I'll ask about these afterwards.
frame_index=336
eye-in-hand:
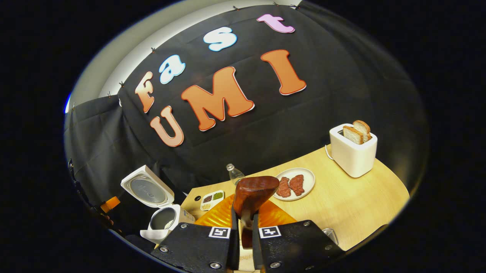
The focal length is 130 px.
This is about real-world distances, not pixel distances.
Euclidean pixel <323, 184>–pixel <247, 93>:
60.9 centimeters
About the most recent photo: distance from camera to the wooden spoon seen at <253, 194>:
7.6 centimeters
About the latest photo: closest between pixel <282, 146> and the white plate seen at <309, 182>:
The white plate seen at <309, 182>
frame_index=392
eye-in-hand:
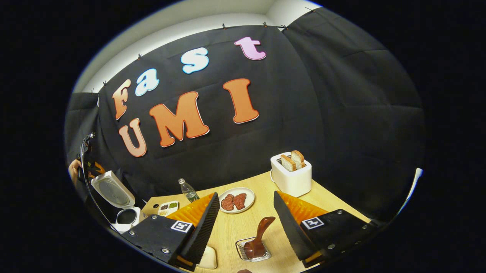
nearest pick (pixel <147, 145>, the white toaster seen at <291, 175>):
The white toaster seen at <291, 175>
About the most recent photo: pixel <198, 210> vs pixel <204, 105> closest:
Pixel <198, 210>
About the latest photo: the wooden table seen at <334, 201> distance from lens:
31.3 centimeters
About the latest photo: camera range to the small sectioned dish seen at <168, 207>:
54.3 centimeters
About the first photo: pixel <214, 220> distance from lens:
7.8 centimeters
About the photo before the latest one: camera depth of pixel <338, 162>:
41.7 centimeters
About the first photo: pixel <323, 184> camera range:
38.8 centimeters
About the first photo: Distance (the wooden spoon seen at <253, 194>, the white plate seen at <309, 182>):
48.3 centimeters
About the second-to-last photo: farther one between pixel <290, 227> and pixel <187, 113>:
Pixel <187, 113>
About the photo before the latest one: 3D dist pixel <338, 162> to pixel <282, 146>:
34.8 centimeters
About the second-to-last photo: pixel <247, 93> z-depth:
62.3 centimeters
